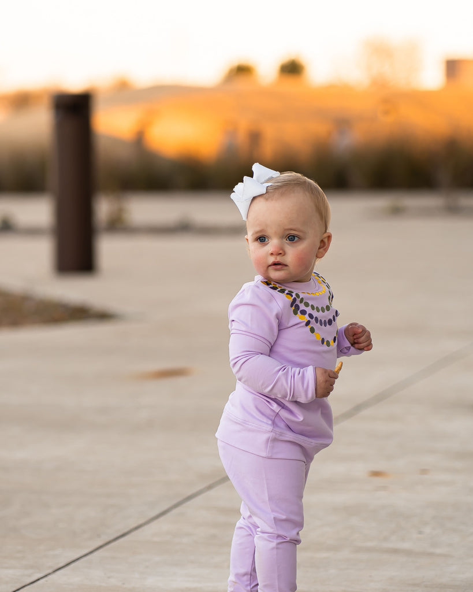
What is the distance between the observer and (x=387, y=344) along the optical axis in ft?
26.5

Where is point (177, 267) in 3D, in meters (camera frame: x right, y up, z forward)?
(-0.74, 0.35, 13.92)

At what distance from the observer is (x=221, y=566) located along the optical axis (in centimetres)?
374

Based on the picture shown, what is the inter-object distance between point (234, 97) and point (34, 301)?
37731 millimetres

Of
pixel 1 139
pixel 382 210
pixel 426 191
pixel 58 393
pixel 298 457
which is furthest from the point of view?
pixel 1 139

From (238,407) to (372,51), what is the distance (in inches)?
1853

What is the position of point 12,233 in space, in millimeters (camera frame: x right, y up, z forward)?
(-4166, 1165, 20469)

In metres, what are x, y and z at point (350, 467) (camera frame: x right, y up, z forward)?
(0.51, -0.76, 4.91)

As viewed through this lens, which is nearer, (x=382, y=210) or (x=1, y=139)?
(x=382, y=210)

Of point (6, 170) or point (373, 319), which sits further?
point (6, 170)

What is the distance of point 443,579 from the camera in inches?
141

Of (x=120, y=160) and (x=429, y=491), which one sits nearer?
(x=429, y=491)

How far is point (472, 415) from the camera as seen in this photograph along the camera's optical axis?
588 cm

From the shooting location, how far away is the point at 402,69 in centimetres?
4844

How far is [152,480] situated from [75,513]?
503 mm

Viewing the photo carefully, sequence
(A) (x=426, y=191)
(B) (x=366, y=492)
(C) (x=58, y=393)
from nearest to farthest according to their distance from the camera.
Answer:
(B) (x=366, y=492) < (C) (x=58, y=393) < (A) (x=426, y=191)

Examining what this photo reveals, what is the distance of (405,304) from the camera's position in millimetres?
10203

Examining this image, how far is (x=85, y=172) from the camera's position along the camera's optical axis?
13070 mm

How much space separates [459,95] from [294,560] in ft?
153

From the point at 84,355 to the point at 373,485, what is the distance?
358 centimetres

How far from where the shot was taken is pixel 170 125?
44.7 metres

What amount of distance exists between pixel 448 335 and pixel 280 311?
5.72 m

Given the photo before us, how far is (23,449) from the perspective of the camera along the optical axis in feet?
17.4
